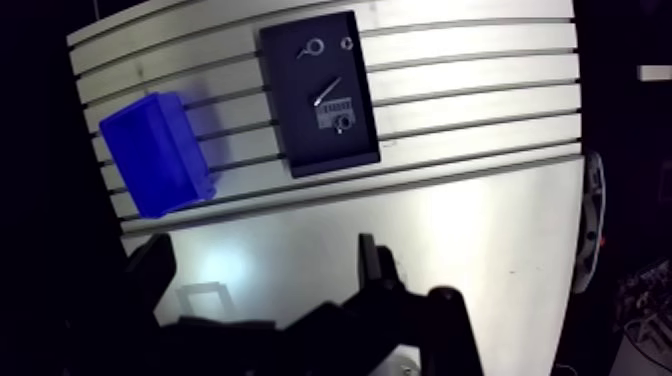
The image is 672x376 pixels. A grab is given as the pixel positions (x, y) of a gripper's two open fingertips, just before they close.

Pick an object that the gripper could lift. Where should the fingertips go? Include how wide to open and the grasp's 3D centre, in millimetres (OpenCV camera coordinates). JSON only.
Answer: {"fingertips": [[169, 145], [197, 131]], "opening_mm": 45, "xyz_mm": [-201, -81, 487]}

